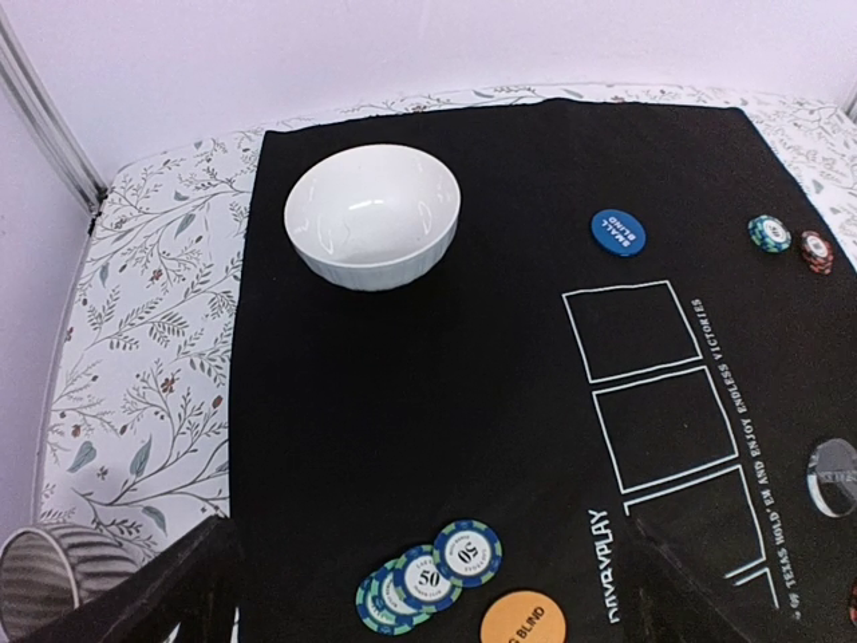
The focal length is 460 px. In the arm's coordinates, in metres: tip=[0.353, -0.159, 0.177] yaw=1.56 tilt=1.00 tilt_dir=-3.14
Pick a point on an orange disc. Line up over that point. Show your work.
Orange disc: pixel (522, 616)
Spot straight below the gripper: (434, 559)
Error right in the image ≈ 0.050 m
Error up in the image ≈ -0.036 m
Image right, in the arm's axes = (cos(yaw), sin(yaw)) = (cos(1.56), sin(1.56)) = (0.011, 1.000)
Image up, in the arm's axes = (-sin(yaw), cos(yaw)) = (-1.000, 0.011)
Move = error right × image right + error up × image up = 0.050 × (0.011, 1.000) + (-0.036) × (-1.000, 0.011) = (0.037, 0.050) m
Goal = tip + move = (0.353, -0.159) + (0.037, 0.050) = (0.390, -0.109) m
Distance to move = √(0.037² + 0.050²) = 0.062 m
Lined up before moving (within 0.02 m)? 0.062 ≥ 0.02, so no
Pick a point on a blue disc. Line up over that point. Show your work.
Blue disc: pixel (617, 231)
Spot straight below the gripper: (434, 559)
Error right in the image ≈ 0.157 m
Error up in the image ≈ 0.241 m
Image right, in the arm's axes = (cos(yaw), sin(yaw)) = (cos(1.56), sin(1.56)) = (0.011, 1.000)
Image up, in the arm's axes = (-sin(yaw), cos(yaw)) = (-1.000, 0.011)
Move = error right × image right + error up × image up = 0.157 × (0.011, 1.000) + 0.241 × (-1.000, 0.011) = (-0.239, 0.160) m
Goal = tip + move = (0.353, -0.159) + (-0.239, 0.160) = (0.114, 0.001) m
Distance to move = √((-0.239)² + 0.160²) = 0.288 m
Lined up before moving (within 0.02 m)? 0.288 ≥ 0.02, so no
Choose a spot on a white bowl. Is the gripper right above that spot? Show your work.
White bowl: pixel (370, 215)
Spot straight below the gripper: (434, 559)
Error right in the image ≈ -0.046 m
Error up in the image ≈ 0.242 m
Image right, in the arm's axes = (cos(yaw), sin(yaw)) = (cos(1.56), sin(1.56)) = (0.011, 1.000)
Image up, in the arm's axes = (-sin(yaw), cos(yaw)) = (-1.000, 0.011)
Move = error right × image right + error up × image up = -0.046 × (0.011, 1.000) + 0.242 × (-1.000, 0.011) = (-0.243, -0.043) m
Goal = tip + move = (0.353, -0.159) + (-0.243, -0.043) = (0.110, -0.202) m
Distance to move = √((-0.243)² + (-0.043)²) = 0.247 m
Lined up (within 0.02 m)? 0.247 ≥ 0.02, so no
